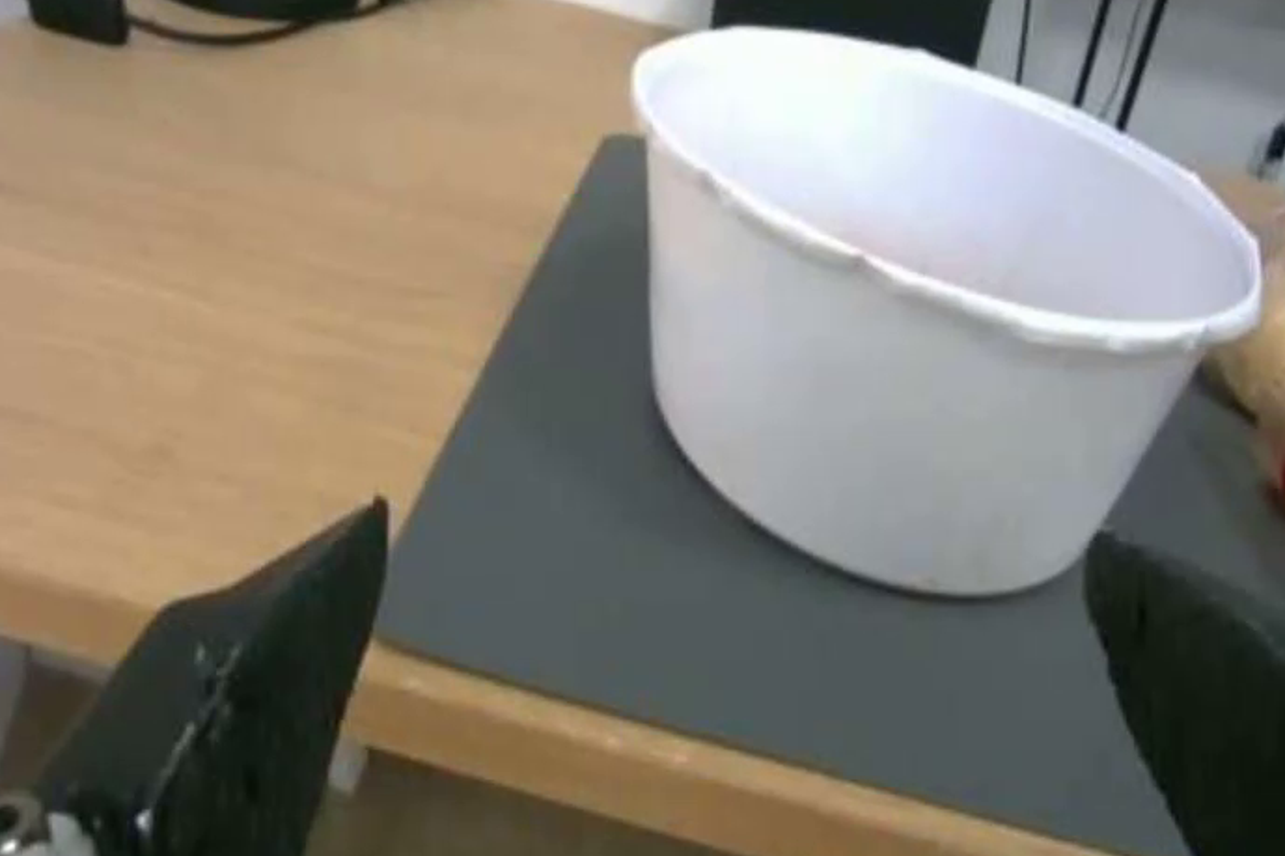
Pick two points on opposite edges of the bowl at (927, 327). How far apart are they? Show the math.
Physical span ≈ 18.2 cm
Edges: (648, 221), (1166, 419)
Span in the image = √((1166 − 648)² + (419 − 221)²) = 555 px
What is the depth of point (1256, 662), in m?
0.093
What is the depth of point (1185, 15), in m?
2.667
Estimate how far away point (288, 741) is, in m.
0.098
